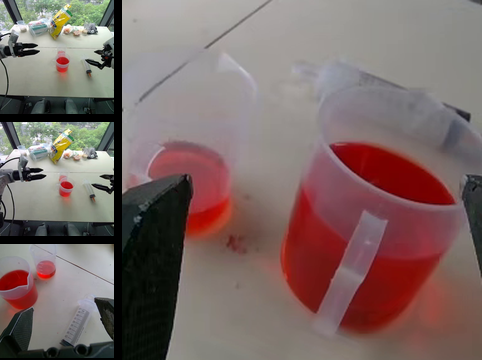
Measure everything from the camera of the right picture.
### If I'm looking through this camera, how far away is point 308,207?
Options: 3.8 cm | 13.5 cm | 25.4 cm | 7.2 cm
25.4 cm

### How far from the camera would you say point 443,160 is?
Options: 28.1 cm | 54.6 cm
28.1 cm

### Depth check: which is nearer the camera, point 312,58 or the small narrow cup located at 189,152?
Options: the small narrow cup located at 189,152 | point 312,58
the small narrow cup located at 189,152

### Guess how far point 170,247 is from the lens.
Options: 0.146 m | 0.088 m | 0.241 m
0.088 m

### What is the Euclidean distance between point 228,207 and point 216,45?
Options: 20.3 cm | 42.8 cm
20.3 cm

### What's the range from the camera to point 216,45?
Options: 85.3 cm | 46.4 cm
46.4 cm

